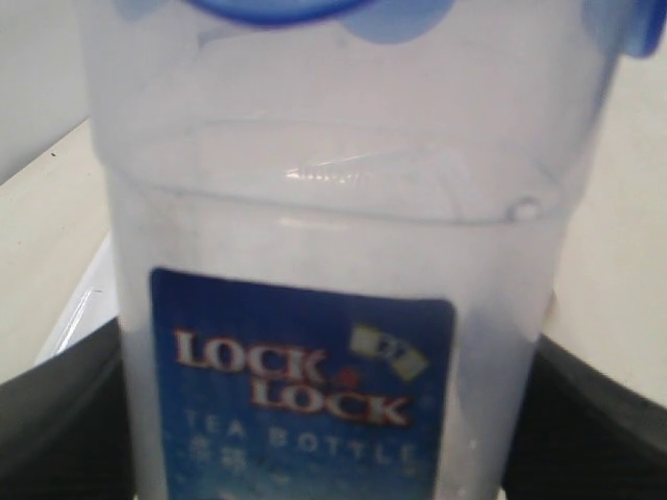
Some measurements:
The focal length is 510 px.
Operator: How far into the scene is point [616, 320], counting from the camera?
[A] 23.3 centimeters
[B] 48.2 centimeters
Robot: A
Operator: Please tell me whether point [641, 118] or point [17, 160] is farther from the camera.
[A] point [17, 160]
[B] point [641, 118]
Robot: A
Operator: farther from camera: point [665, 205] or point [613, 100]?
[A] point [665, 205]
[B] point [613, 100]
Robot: B
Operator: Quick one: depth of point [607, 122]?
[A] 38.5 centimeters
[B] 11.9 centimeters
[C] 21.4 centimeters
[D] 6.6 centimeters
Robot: A
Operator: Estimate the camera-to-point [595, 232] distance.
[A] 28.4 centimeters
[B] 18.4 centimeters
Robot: A
